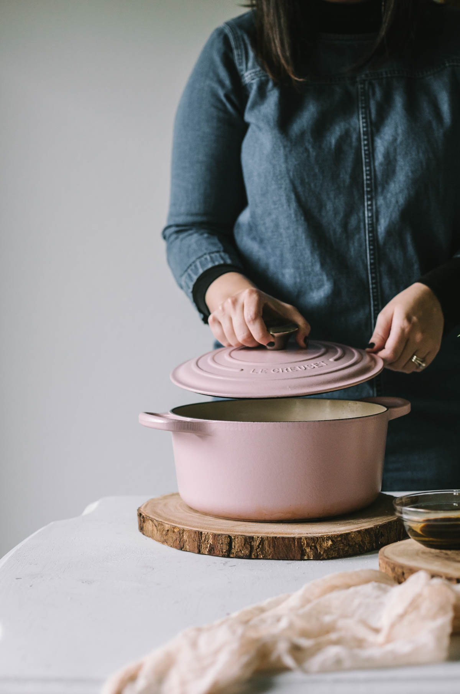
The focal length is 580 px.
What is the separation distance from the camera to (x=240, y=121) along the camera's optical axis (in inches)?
44.0

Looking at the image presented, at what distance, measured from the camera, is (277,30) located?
1.06 m

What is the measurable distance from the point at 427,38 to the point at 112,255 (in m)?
0.88

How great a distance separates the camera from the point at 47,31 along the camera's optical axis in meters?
1.49

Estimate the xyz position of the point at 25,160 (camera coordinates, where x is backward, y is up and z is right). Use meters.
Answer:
(-1.52, 0.49, -0.54)

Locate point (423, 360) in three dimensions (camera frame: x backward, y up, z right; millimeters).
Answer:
(-921, -21, 308)

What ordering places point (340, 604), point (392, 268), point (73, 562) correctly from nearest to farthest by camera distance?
point (340, 604) → point (73, 562) → point (392, 268)

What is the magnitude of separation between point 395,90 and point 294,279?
40cm

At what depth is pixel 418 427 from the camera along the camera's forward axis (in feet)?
3.48

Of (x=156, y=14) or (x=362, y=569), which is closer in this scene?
(x=362, y=569)

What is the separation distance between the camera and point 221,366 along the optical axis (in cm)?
77

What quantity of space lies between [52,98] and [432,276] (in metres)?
1.10

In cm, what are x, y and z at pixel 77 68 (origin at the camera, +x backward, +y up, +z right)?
(-150, 72, -39)

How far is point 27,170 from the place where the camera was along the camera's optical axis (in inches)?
59.8

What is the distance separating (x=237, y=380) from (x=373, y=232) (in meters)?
0.49

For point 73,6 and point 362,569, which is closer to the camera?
point 362,569

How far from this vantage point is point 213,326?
894mm

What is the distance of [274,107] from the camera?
1.06m

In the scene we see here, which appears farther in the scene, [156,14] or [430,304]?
[156,14]

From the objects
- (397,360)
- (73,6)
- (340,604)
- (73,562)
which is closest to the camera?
(340,604)

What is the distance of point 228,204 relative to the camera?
1.15m

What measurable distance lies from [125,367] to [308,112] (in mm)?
802

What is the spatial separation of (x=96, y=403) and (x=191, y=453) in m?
0.89
